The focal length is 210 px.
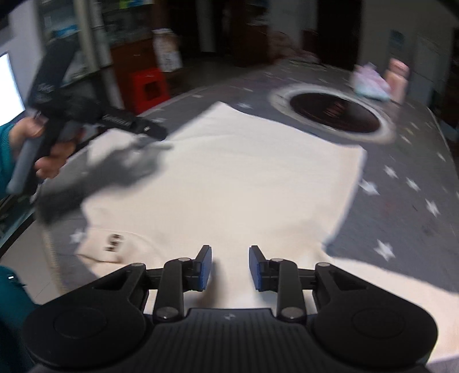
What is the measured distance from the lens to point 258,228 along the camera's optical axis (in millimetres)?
209

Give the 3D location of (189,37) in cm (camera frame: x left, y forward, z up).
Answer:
(88.7, 372.7, 360.3)

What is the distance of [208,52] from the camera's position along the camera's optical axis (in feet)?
13.433

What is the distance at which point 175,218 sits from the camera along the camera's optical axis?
0.735 feet

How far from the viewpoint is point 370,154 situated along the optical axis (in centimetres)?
30.1

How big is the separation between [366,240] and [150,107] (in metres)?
2.105

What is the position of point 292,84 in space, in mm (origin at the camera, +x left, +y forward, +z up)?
(-191, 558, 345)

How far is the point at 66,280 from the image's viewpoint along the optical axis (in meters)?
0.174

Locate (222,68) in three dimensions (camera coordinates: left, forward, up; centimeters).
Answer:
(12.4, 334.4, 234.3)

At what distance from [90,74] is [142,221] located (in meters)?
1.702

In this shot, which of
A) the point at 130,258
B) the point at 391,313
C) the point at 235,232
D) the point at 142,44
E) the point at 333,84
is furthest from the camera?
the point at 142,44

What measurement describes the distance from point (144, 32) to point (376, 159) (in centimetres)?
256.6

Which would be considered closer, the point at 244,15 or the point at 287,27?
the point at 244,15

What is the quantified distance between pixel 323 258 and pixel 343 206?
0.082 metres

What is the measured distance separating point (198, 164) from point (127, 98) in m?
2.083

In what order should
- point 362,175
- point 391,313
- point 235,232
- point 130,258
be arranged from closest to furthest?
1. point 391,313
2. point 130,258
3. point 235,232
4. point 362,175

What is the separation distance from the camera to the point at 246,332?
0.048 metres

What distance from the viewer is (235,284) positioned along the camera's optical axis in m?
0.168

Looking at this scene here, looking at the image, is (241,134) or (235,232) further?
(241,134)

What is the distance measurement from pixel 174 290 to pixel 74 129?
222 mm

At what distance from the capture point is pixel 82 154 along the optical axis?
0.353 metres

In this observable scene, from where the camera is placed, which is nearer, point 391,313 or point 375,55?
point 391,313

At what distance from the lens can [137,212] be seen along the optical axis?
0.236 metres
